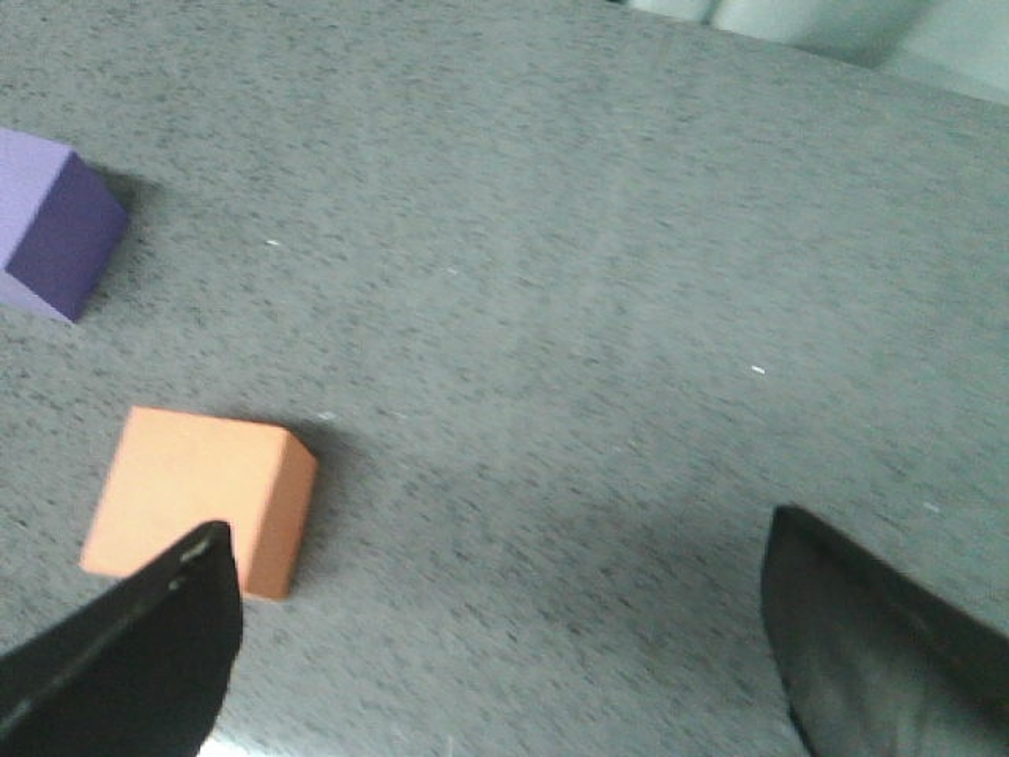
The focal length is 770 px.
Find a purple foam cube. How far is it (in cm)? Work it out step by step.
Pixel: (60, 220)
Edge pixels: (63, 145), (63, 319)
Apparent size = 319 − 145 = 174 px
True size ≈ 7.8 cm
Distance = focal length × true size / apparent size = 770 × 7.8 / 174 = 34.5 cm
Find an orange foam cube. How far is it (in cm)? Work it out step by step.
Pixel: (186, 469)
Edge pixels: (104, 487), (305, 517)
Apparent size = √((305 − 104)² + (517 − 487)²) = 203 px
True size ≈ 7.9 cm
Distance = focal length × true size / apparent size = 770 × 7.9 / 203 = 30.0 cm
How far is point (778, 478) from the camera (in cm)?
35.3
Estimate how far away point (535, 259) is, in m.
0.39
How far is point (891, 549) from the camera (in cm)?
34.4
